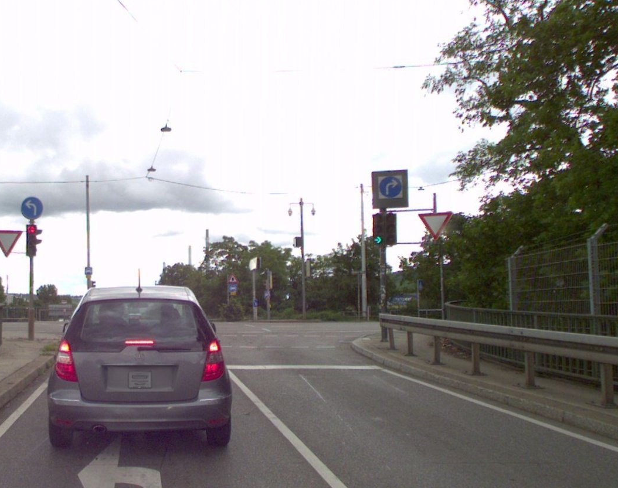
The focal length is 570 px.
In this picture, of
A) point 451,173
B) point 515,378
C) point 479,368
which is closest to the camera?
point 515,378

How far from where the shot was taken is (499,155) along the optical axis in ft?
73.4

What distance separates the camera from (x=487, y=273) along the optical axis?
16.3 m

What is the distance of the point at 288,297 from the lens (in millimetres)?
54741

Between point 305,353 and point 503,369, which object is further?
point 305,353

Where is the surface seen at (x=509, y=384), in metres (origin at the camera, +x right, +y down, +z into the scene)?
(2.66, 1.99, 9.11)

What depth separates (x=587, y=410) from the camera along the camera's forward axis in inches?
289

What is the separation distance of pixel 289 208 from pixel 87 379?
2609 cm

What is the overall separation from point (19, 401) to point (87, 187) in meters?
40.4

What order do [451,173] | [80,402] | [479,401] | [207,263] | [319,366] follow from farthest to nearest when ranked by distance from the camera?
[207,263] > [451,173] > [319,366] > [479,401] > [80,402]

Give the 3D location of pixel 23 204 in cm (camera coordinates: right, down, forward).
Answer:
(-760, -113, 1401)

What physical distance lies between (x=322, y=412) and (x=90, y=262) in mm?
40195

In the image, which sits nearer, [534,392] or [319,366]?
[534,392]

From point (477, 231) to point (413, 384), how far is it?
23.9 feet

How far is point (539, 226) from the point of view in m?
18.1

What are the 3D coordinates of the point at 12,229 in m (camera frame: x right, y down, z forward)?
(-7.82, -0.44, 13.79)

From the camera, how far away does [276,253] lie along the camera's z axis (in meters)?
58.8

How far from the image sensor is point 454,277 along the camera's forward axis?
18.7 m

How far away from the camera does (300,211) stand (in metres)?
30.8

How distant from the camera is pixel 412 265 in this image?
57.9m

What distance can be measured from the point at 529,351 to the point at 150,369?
19.7ft

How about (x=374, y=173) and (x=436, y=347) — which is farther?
(x=374, y=173)

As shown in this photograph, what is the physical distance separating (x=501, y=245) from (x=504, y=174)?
273 inches
